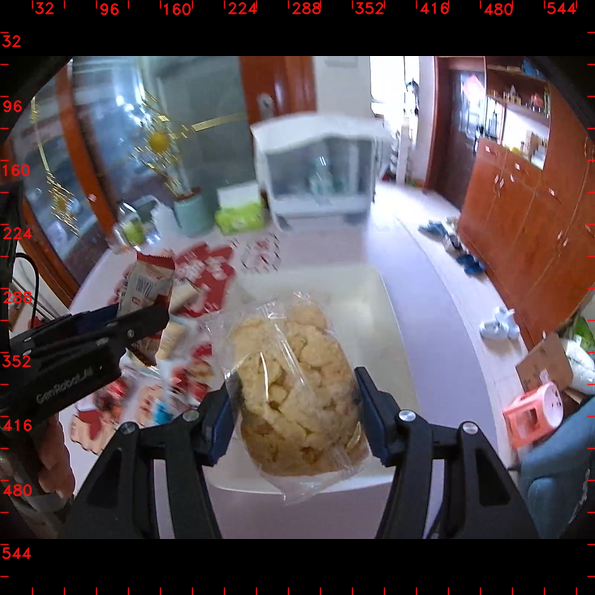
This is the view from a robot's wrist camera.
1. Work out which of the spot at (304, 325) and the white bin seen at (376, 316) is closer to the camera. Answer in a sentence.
In this photo, of the spot at (304, 325) and the white bin seen at (376, 316), the one closer to the camera is the spot at (304, 325).
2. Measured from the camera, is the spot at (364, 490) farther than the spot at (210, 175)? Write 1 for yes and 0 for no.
0
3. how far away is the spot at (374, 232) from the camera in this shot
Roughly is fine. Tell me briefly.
The spot at (374, 232) sits 559 mm from the camera.
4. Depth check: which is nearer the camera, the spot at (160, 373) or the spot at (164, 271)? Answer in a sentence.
The nearer to the camera, of the spot at (160, 373) and the spot at (164, 271), is the spot at (164, 271).
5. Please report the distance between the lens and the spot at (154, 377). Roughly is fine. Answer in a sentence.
The range from the camera to the spot at (154, 377) is 350 mm.
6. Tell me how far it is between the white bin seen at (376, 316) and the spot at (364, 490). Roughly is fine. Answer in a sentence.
The distance from the white bin seen at (376, 316) to the spot at (364, 490) is 277 mm.
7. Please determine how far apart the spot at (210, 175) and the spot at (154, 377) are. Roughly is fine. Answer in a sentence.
A straight line from the spot at (210, 175) to the spot at (154, 377) would be 606 mm long.
